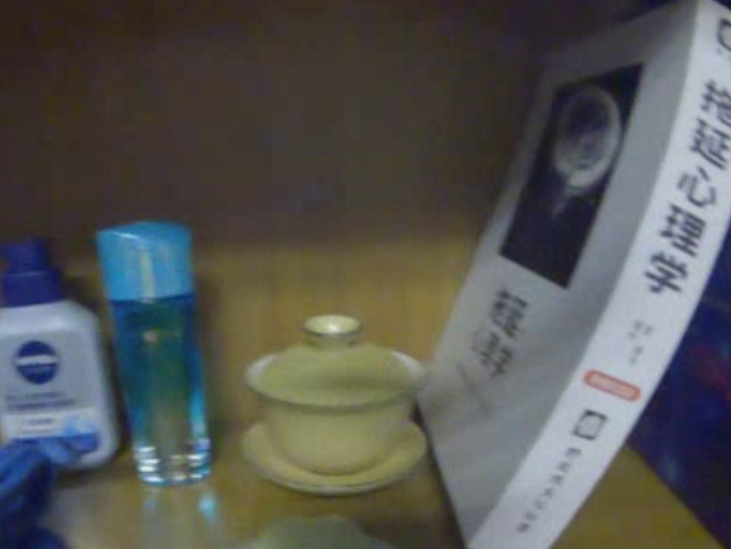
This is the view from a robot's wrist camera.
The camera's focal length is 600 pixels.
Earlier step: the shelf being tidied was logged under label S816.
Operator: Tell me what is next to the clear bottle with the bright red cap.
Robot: The clear bottle's cap is blue, not red, and it stands between a white pump-style bottle and a lidded bowl.
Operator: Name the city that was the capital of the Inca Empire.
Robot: Cusco
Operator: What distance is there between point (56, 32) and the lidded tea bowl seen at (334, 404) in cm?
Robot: Around 28.6 centimeters.
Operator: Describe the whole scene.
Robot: A blurry view shows a wooden shelf holding a white bottle with a dark blue top, a clear bottle with a blue cap, and a pale yellowish lidded bowl on a saucer. A thick, light-coloured book with Chinese characters on its spine leans at the right. Part of something blue shows at the lower left, and part of a pale rounded object at the bottom edge.
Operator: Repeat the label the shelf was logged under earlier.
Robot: The shelf was logged under label S816.
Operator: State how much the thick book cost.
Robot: Can't tell from the photo.
